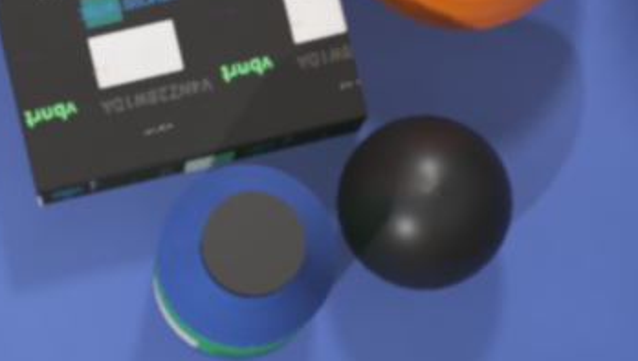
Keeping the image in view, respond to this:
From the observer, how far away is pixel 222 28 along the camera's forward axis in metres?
0.840

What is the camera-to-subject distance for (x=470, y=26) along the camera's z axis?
84.4cm

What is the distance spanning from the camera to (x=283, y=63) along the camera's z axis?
2.756ft

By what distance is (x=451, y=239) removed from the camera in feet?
2.694

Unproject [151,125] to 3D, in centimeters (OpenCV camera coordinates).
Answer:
(-5.4, -1.8, 83.4)

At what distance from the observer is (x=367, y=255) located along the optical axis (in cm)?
83.3

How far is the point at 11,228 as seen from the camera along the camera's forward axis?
33.99 inches

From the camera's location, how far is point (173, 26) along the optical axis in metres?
0.839

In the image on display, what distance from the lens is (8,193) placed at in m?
0.865

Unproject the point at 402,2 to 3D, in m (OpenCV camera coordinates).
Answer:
(0.027, -0.057, 0.835)
